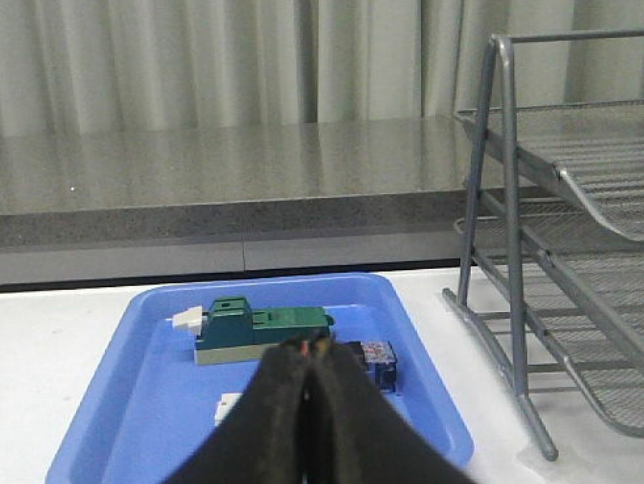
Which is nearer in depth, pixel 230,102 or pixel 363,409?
pixel 363,409
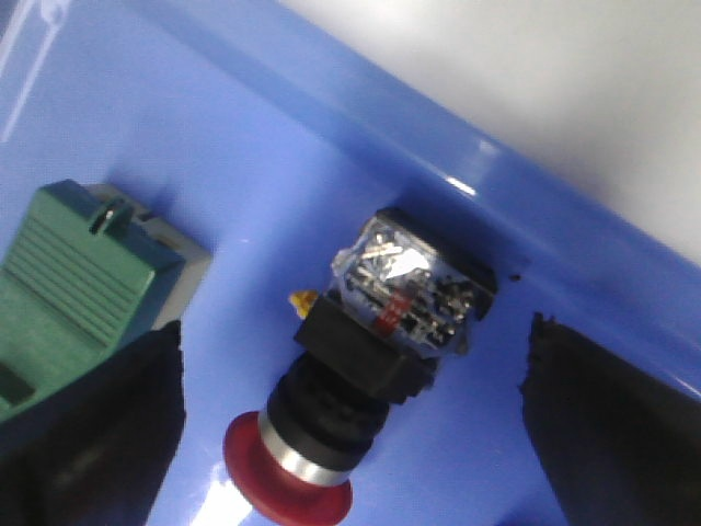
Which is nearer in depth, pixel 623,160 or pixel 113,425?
pixel 113,425
